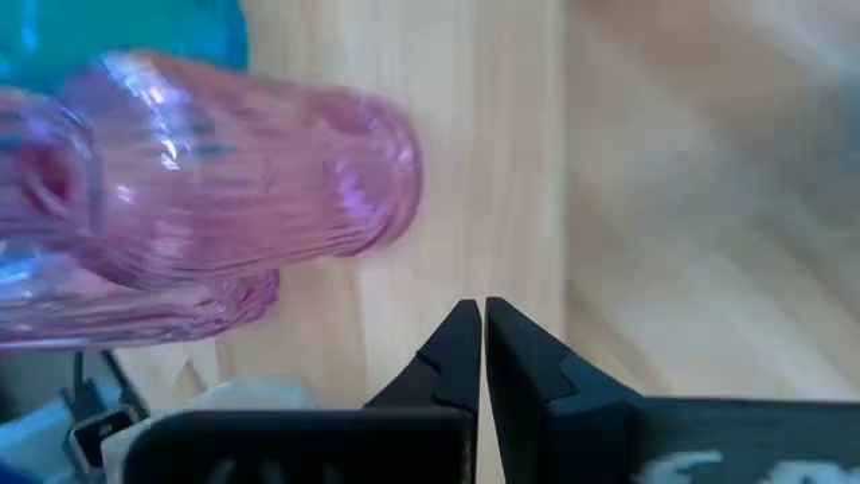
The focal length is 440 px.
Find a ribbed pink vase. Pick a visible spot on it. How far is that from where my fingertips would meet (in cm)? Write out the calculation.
Where the fingertips would meet: pixel (480, 316), depth ~ 10.9 cm
Ribbed pink vase: pixel (207, 172), depth ~ 10.9 cm
Forward = object depth - fingertip depth = 10.9 - 10.9 = 0.0 cm
Right of the fingertips ~ -6.9 cm
Down from the fingertips ~ -3.6 cm
Total distance = sqrt(forward**2 + right**2 + down**2) = sqrt(0.0**2 + (-6.9)**2 + (-3.6)**2) = 7.8 cm
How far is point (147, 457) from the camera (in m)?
0.035
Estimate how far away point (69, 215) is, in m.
0.100
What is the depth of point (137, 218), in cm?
10.2
